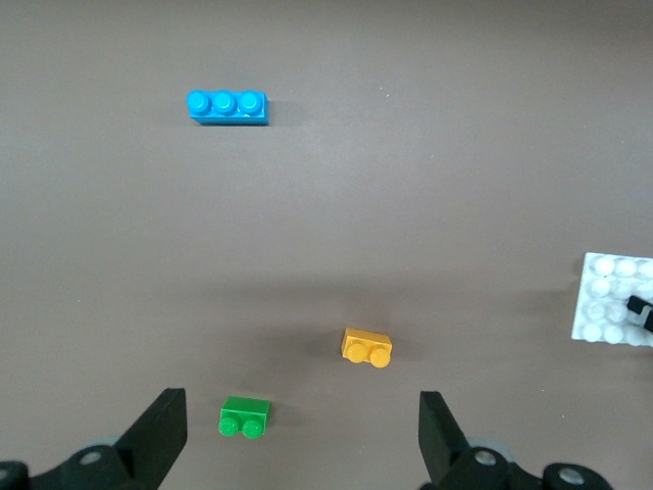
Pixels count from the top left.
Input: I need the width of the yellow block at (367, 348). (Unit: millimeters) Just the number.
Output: 42
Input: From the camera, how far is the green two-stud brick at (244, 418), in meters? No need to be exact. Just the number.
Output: 0.53
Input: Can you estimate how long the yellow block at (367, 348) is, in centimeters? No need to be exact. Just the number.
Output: 7
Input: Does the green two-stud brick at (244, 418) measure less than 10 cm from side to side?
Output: Yes
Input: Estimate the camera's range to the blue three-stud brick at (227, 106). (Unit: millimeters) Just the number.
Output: 476
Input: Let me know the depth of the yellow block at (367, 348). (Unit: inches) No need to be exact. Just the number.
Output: 21
